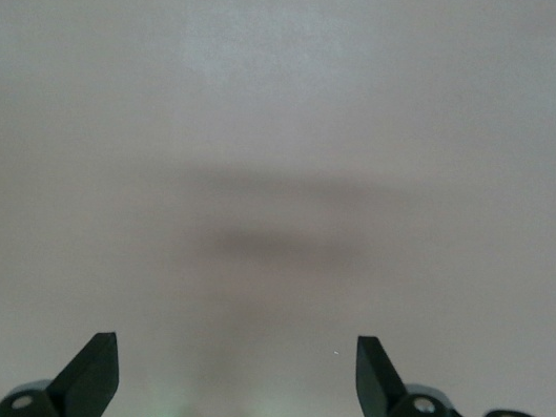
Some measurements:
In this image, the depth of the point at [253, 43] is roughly 521 mm.
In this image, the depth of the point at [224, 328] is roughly 631 mm.
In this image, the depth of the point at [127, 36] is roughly 518 mm.
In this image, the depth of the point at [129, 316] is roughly 626 mm.
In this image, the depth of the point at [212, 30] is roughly 517 mm.
